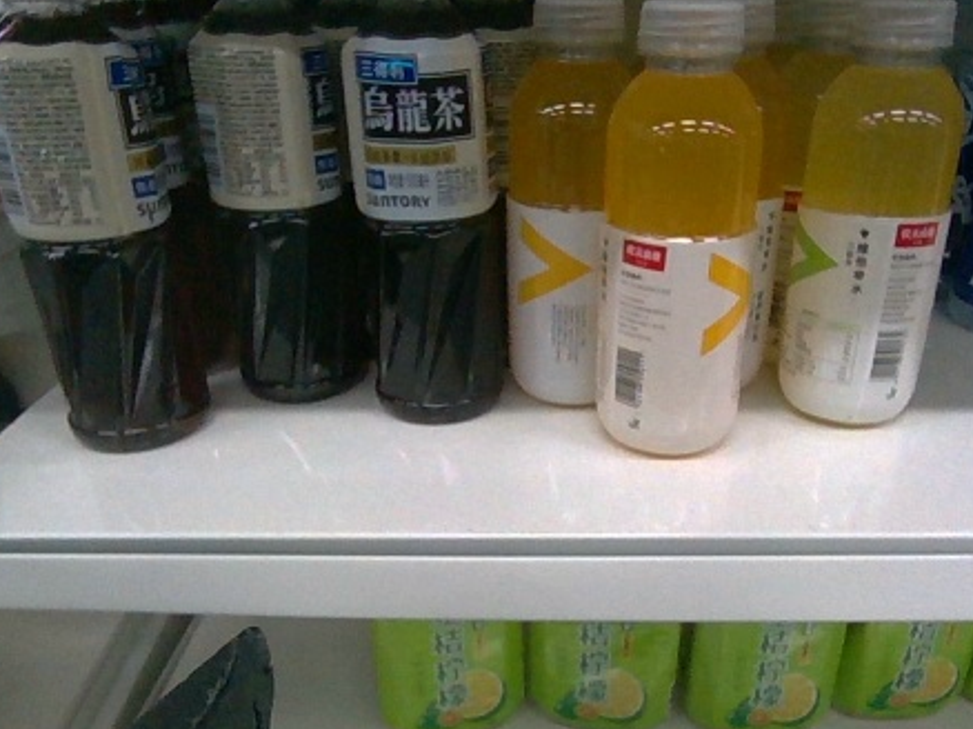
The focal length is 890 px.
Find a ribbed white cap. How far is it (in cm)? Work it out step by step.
Pixel: (676, 25)
Opposite edges: (640, 27), (743, 27)
Apparent size = 743 - 640 = 103 px
Physical size ≈ 3.8 cm
Depth = focal length * physical size / apparent size = 890 * 3.8 / 103 = 32.8 cm
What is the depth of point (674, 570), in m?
0.346
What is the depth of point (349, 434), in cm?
42.3
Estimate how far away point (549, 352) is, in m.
0.426
